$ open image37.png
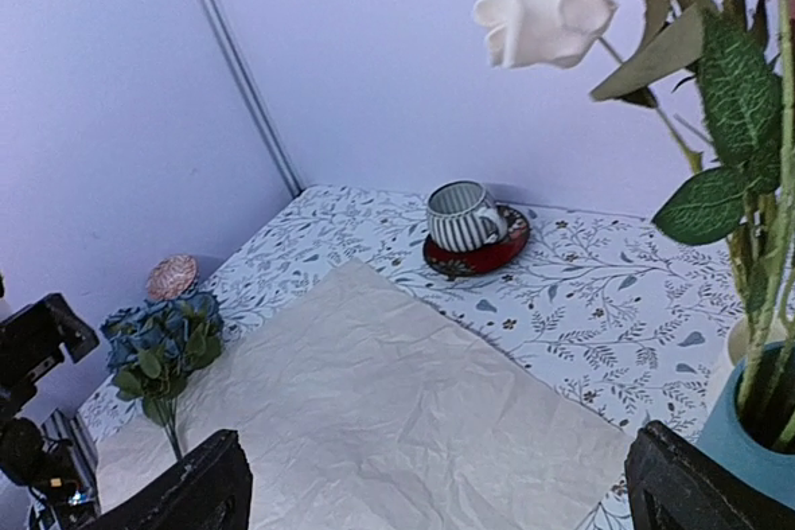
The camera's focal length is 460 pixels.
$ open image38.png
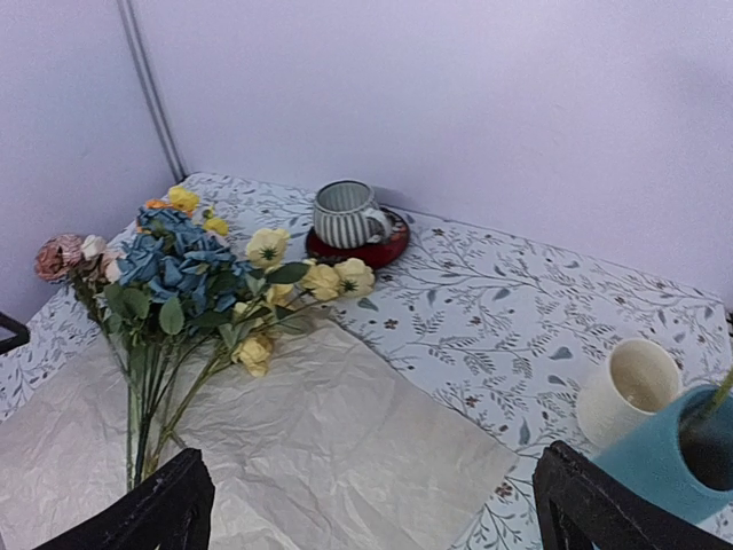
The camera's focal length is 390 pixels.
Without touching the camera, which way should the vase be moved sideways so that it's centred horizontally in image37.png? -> left
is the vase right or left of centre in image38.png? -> right
